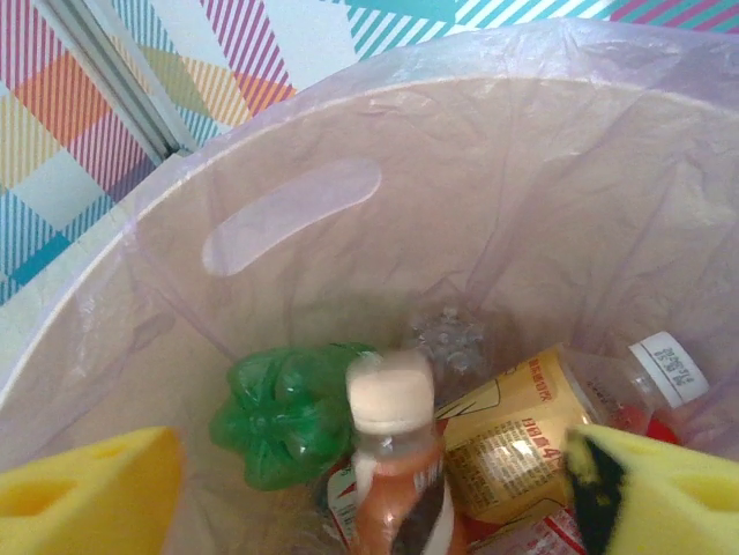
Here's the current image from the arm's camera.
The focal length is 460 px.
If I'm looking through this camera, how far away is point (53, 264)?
60.1 cm
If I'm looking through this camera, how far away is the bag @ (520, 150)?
18.8 cm
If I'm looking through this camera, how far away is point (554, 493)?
19.4 cm
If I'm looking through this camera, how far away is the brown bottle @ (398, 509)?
15.9 cm
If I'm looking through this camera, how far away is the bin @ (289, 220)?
20.9 cm
